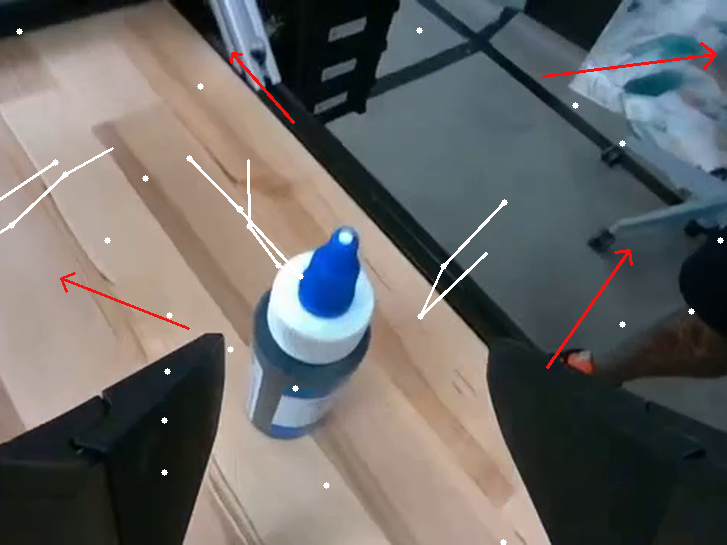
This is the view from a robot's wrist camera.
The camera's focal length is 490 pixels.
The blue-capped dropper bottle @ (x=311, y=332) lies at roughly 123 millimeters from the camera.
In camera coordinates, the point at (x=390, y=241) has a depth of 262 millimeters.
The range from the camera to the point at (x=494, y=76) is 1909 millimeters.
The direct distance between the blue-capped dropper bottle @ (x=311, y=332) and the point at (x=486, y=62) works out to 2060 millimeters.
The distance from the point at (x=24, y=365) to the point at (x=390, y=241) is 177 millimeters.
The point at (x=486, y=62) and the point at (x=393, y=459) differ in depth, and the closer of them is the point at (x=393, y=459).
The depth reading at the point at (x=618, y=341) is 1388 millimeters.
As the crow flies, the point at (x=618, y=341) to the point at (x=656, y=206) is 607 millimeters.
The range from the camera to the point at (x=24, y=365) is 185 millimeters.
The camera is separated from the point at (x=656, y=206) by 1730 millimeters.
